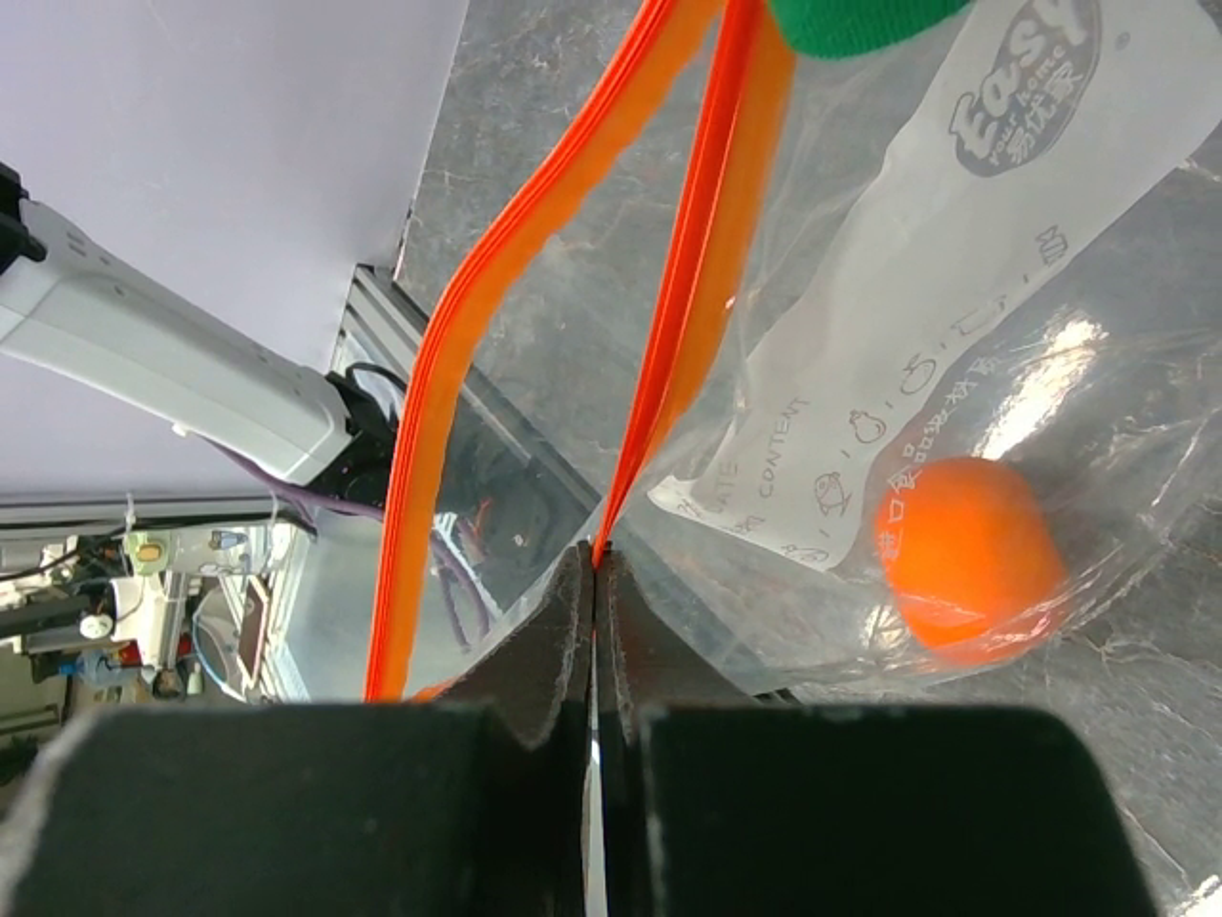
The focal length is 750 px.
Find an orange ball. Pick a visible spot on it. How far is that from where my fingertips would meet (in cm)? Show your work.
Where the fingertips would meet: pixel (597, 565), depth: about 14.9 cm
Orange ball: pixel (965, 554), depth: about 29.6 cm
Ahead = object depth - fingertip depth = 29.6 - 14.9 = 14.7 cm
Right of the fingertips: about 14.4 cm
Down from the fingertips: about 1.7 cm
Total distance = sqrt(ahead^2 + right^2 + down^2) = sqrt(14.7^2 + 14.4^2 + 1.7^2) = 20.6 cm
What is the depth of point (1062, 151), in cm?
29.2
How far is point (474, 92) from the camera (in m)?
0.609
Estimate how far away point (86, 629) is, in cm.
124.3
